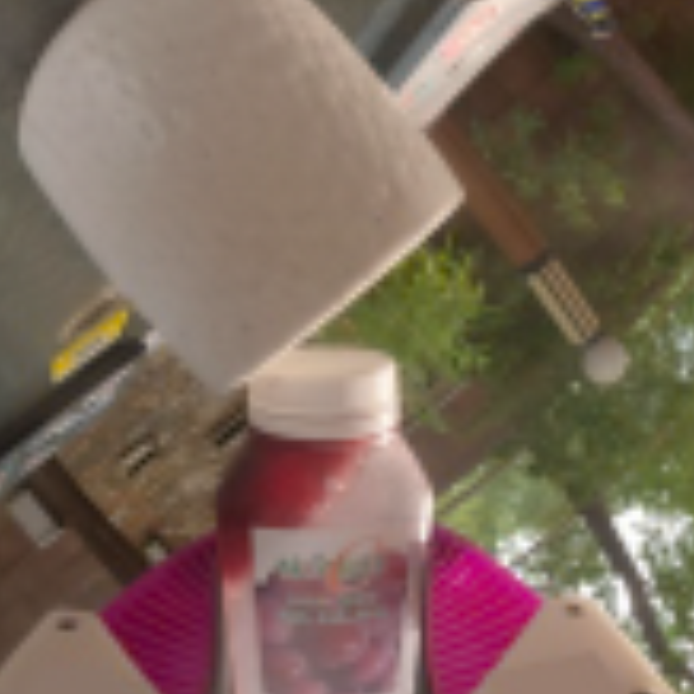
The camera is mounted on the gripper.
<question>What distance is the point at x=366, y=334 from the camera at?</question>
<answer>It's 62.6 centimetres away.</answer>
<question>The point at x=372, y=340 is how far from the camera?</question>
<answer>Roughly 62.7 centimetres from the viewpoint.</answer>
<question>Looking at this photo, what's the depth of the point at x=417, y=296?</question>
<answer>The camera is 61.9 centimetres from the point at x=417, y=296.</answer>
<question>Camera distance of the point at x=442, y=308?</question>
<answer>Roughly 62.7 centimetres.</answer>
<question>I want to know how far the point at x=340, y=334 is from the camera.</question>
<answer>About 63.9 centimetres.</answer>
